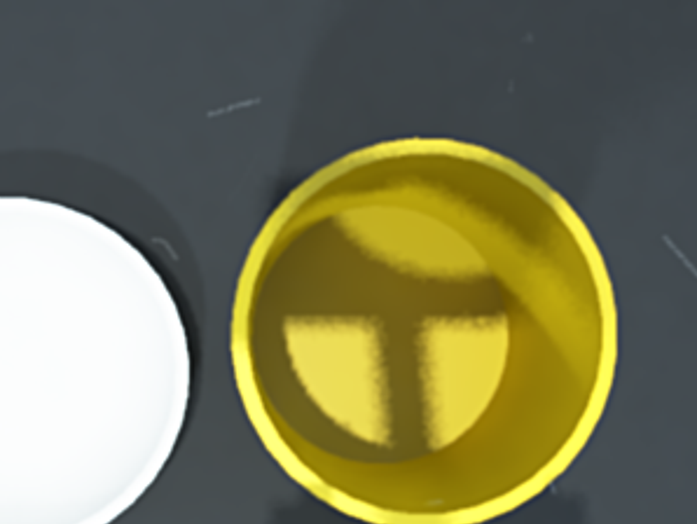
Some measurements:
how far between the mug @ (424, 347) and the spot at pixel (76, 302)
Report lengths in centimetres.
10.8
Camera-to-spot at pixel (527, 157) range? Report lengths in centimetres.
31.7
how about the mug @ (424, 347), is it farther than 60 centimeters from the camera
No
